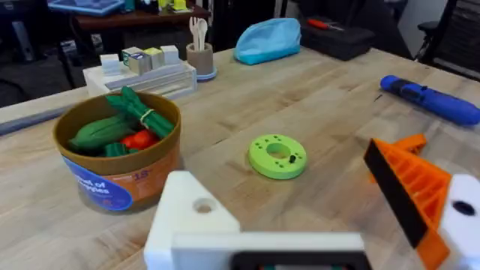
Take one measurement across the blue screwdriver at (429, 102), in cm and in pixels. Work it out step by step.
True span: about 4.3 cm
Endpoints: (426, 109), (435, 90)
Span in pixels = sqrt((435 - 426)^2 + (109 - 90)^2) = 21 px
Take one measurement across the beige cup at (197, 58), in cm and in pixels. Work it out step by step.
True span: about 5.5 cm
Endpoints: (187, 59), (212, 58)
Span in pixels = sqrt((212 - 187)^2 + (59 - 58)^2) = 25 px
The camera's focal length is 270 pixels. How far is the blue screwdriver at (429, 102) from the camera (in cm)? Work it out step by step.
Distance = focal length * true span / span in pixels = 270 * 4.3 / 21 = 55.3 cm
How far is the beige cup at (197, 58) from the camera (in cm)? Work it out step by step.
Distance = focal length * true span / span in pixels = 270 * 5.5 / 25 = 59.4 cm
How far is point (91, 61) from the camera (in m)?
2.599
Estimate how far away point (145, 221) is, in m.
0.326
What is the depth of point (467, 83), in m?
0.736
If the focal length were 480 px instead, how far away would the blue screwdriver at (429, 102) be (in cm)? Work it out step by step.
Distance = focal length * true span / span in pixels = 480 * 4.3 / 21 = 98.3 cm
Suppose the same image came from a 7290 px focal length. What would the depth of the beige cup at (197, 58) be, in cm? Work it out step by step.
Distance = focal length * true span / span in pixels = 7290 * 5.5 / 25 = 1603.8 cm
